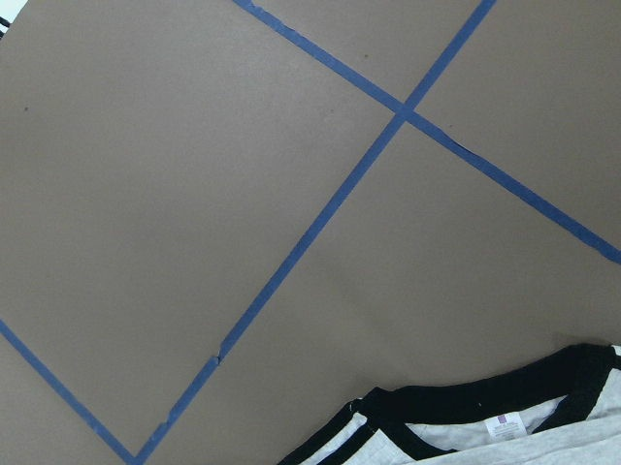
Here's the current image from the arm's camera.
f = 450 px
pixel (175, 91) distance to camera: 16.8 inches
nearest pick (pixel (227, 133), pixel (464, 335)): pixel (464, 335)
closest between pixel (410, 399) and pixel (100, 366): pixel (410, 399)
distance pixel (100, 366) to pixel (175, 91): 10.6 inches
